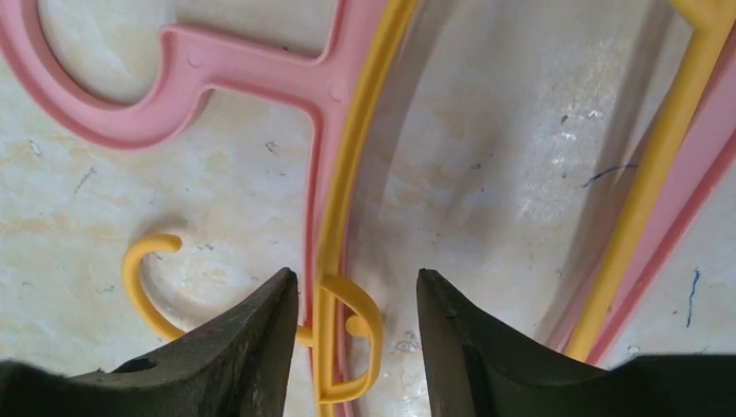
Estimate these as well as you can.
Input: I need to know which of point (245,295) and point (681,163) is farther from the camera.
Output: Point (245,295).
Input: Tell me the distance from the viewpoint to point (436,170).
Output: 14.7 cm.
Input: I want to know how far point (439,44) is from point (18,87).
Output: 15.3 cm.
Input: what is distance of point (142,0) to the camera
Output: 14.1 cm.
Input: How far are point (245,295) and point (681,163) from each other?
Output: 16.3 cm.
Input: Please tell me the depth of point (439,44) as seen from the camera.
Output: 12.9 cm.
